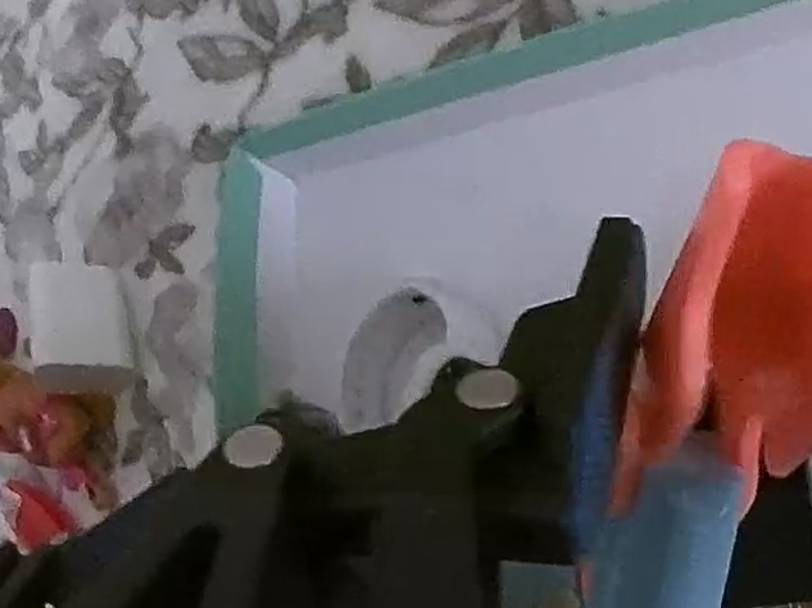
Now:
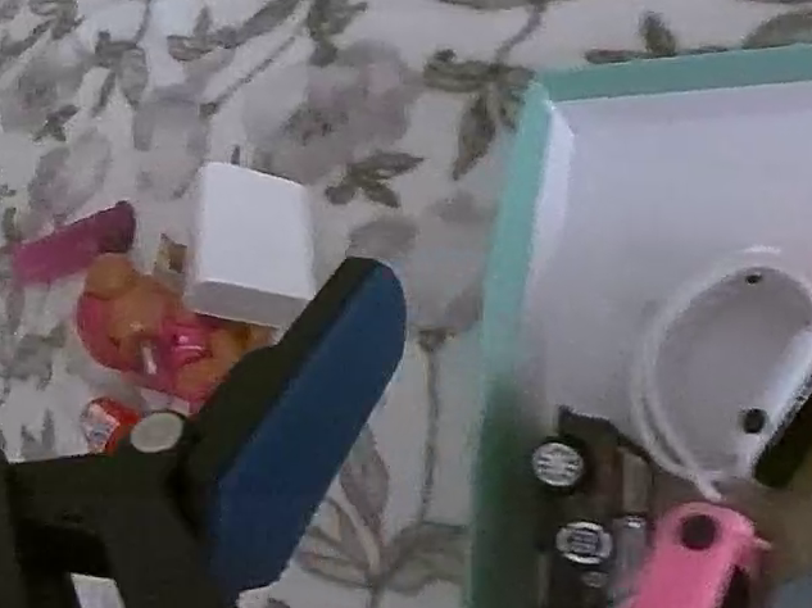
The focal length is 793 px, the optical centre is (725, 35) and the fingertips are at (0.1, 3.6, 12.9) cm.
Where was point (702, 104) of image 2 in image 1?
[380, 137]
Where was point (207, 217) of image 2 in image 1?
[35, 311]
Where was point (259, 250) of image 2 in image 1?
[79, 331]
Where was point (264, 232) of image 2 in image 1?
[82, 315]
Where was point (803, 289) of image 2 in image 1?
[440, 307]
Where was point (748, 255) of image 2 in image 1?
[401, 282]
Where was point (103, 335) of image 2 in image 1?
out of view
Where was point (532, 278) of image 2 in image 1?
[262, 326]
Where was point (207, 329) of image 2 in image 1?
[57, 405]
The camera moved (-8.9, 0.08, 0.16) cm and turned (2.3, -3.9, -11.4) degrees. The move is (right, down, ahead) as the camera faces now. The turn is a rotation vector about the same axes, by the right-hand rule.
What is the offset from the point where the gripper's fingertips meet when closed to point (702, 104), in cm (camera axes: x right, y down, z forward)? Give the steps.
Same point in image 1: (380, 137)
Lens distortion: too large to triangulate
Estimated depth ≈ 22.7 cm
Right of the camera = (x − centre x) × depth ÷ focal length = (702 − 725) × 22.7 ÷ 793 = -0.7 cm
Down from the camera = (y − centre y) × depth ÷ focal length = (104 − 35) × 22.7 ÷ 793 = 2.0 cm
From the fingertips = (right, down, depth) − fingertips = (-0.7, 2.0, 22.7) − (0.1, 3.6, 12.9) = (-0.8, -1.6, 9.8) cm
Is that point where the fingertips would close? no
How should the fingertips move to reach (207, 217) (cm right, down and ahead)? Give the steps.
Same point in image 1: (35, 311)
Lens distortion: too large to triangulate
Estimated depth ≈ 19.4 cm
Right of the camera ≈ -15.4 cm
Down from the camera ≈ 5.4 cm
From the fingertips = (right, down, depth) − fingertips = (-15.4, 5.4, 19.4) − (0.1, 3.6, 12.9) = (-15.5, 1.8, 6.5) cm
Is that point where the fingertips would close? no
